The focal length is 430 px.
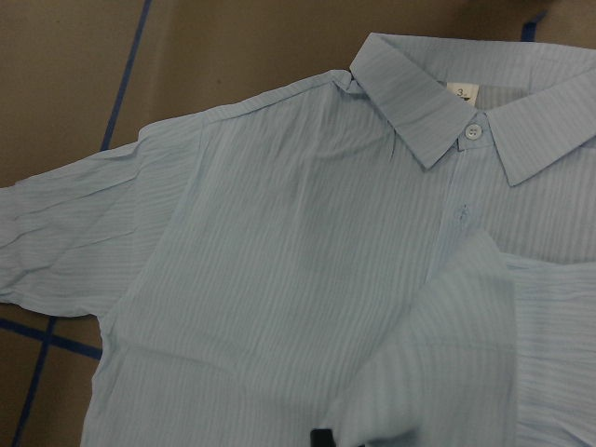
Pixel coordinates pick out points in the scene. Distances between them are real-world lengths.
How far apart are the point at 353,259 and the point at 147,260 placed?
0.197m

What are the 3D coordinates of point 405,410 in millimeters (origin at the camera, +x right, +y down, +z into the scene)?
(53, 94, 215)

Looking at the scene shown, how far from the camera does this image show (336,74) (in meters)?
0.392

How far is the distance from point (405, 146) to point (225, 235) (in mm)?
174

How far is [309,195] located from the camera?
37.3 centimetres

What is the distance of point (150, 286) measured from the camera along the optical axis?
0.400 meters

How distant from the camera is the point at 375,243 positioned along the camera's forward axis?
34.6cm

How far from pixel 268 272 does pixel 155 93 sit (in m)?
0.238

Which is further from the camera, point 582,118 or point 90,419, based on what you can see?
point 90,419

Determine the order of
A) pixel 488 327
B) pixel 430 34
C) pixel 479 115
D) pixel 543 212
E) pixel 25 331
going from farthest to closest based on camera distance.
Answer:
pixel 25 331 > pixel 430 34 > pixel 479 115 > pixel 543 212 > pixel 488 327

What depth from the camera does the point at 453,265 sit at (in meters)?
0.299

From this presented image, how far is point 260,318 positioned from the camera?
0.359m

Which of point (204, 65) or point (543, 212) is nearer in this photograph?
point (543, 212)

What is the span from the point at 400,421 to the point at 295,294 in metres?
0.157

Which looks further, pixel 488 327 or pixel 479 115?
pixel 479 115

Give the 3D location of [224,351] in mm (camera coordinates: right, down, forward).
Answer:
(-62, 109, 361)

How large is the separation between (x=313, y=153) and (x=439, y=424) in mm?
236

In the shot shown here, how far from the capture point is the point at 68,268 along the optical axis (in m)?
0.436

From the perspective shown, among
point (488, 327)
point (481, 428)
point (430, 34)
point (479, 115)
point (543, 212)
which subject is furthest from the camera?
point (430, 34)

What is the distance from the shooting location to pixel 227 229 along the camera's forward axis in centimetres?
39.0

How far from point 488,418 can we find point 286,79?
322 mm

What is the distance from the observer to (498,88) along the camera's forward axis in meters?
0.345

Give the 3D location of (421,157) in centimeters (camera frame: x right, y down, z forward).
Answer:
(9.9, -5.2, 34.9)
